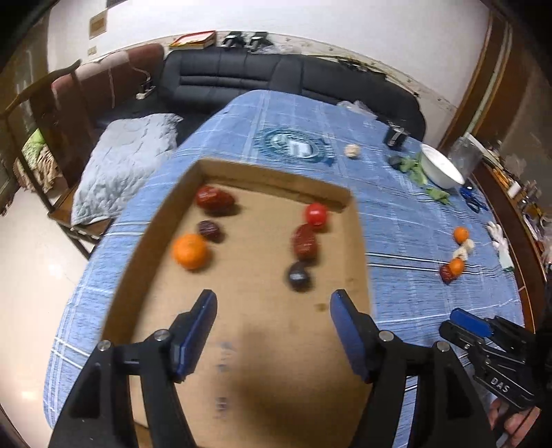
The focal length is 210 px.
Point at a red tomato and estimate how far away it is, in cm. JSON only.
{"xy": [315, 212], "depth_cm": 22.7}
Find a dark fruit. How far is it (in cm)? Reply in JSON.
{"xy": [297, 276], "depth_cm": 18.4}
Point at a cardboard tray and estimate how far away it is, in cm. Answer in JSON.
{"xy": [273, 380], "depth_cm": 14.2}
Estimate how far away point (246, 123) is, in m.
0.38
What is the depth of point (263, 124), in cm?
38.8
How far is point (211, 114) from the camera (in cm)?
110.3
